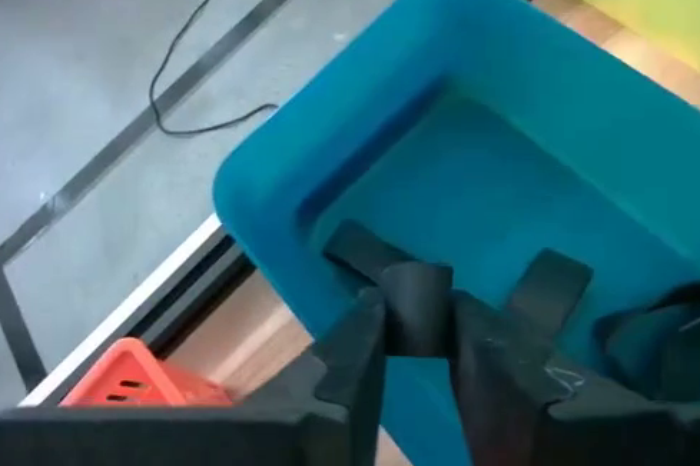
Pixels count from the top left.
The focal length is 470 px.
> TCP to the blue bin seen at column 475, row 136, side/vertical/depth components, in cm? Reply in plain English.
Move the gripper 3.6 cm to the right, 2.3 cm up and 11.4 cm forward.
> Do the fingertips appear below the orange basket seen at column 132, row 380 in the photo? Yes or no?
No.
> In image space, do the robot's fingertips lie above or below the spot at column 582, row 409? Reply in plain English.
The robot's fingertips appear above the spot at column 582, row 409 in the image.
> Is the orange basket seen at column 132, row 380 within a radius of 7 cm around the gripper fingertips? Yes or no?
No
